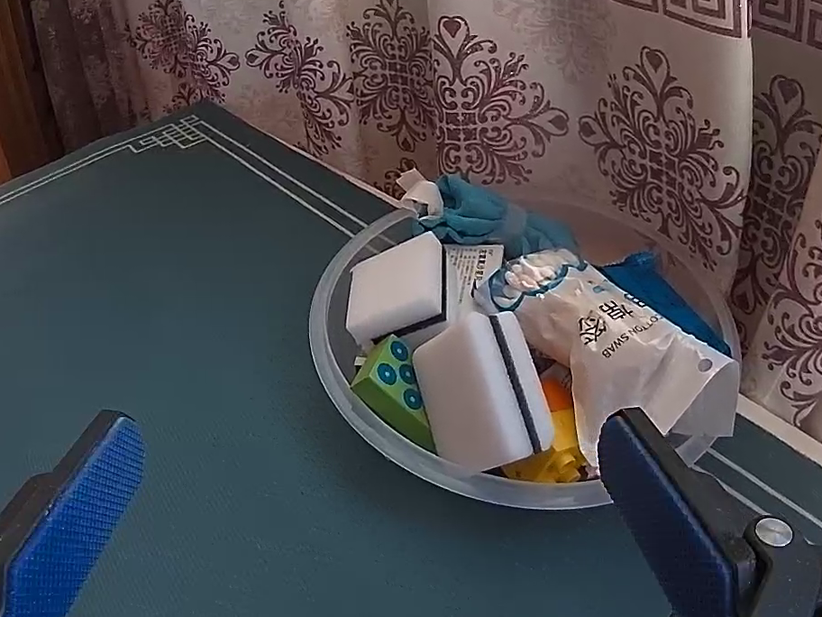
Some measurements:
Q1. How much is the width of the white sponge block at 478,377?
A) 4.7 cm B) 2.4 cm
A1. A)

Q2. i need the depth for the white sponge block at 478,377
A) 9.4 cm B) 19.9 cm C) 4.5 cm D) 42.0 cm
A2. B)

